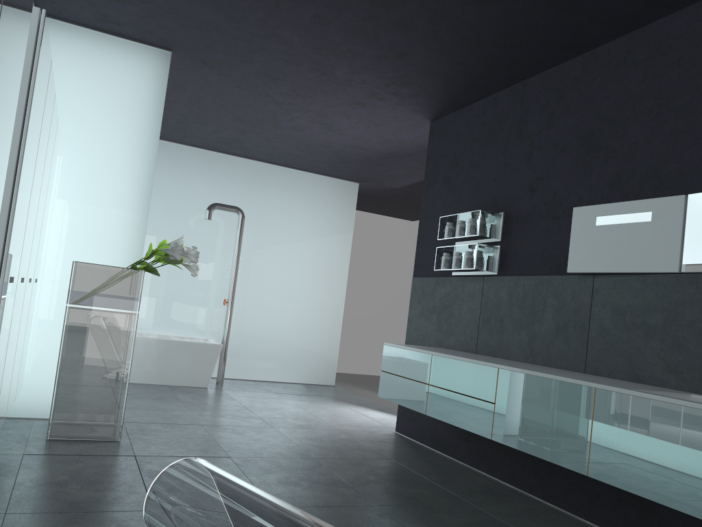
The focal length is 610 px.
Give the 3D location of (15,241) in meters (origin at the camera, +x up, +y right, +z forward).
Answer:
(0.17, -1.66, 3.01)

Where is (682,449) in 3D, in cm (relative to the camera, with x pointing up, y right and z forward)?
(-89, 171, 313)

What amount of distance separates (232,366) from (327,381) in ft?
5.82

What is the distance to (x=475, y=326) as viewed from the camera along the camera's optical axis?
6.08 metres

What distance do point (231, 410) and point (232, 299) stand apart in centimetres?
254

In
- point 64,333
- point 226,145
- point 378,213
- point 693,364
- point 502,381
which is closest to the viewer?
point 693,364

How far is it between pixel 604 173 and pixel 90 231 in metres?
4.69

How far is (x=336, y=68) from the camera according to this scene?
6.18m

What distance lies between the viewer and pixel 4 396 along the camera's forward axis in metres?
3.67

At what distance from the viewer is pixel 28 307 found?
4560mm

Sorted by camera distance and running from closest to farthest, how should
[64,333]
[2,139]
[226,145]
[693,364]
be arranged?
[2,139] < [693,364] < [64,333] < [226,145]

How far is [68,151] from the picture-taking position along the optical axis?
19.1 feet

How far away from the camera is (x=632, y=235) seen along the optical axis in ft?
14.5

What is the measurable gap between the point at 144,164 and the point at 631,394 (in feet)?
16.0

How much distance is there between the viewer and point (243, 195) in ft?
34.2

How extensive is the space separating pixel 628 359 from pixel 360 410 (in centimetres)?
478

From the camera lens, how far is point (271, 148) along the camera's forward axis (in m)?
9.65

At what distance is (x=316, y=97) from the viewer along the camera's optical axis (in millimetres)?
7085

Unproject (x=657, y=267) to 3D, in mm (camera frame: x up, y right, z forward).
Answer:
(61, 2128, 4216)

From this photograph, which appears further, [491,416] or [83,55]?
[83,55]

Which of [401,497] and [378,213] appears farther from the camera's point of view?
[378,213]

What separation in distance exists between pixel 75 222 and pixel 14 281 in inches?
111

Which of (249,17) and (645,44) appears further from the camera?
(249,17)
